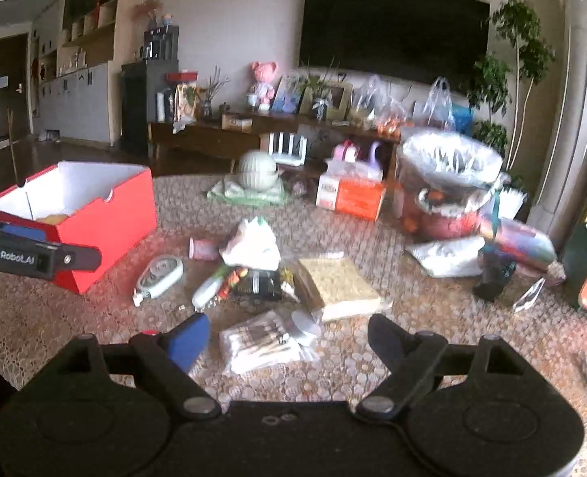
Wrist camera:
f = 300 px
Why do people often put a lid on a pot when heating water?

A lid keeps the heat in, so the water boils sooner.

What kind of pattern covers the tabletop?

a small, speckled pebble-like pattern

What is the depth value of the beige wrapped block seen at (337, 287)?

roughly 35.3 centimetres

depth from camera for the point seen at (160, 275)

roughly 35.7 centimetres

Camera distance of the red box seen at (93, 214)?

roughly 32.7 centimetres

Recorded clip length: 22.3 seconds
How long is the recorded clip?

22.3 seconds

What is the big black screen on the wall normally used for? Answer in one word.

watching

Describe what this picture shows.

A robot's black gripper reaches over a patterned table scattered with packages, boxes and bags, in a room with a cabinet, plants and a large dark screen.

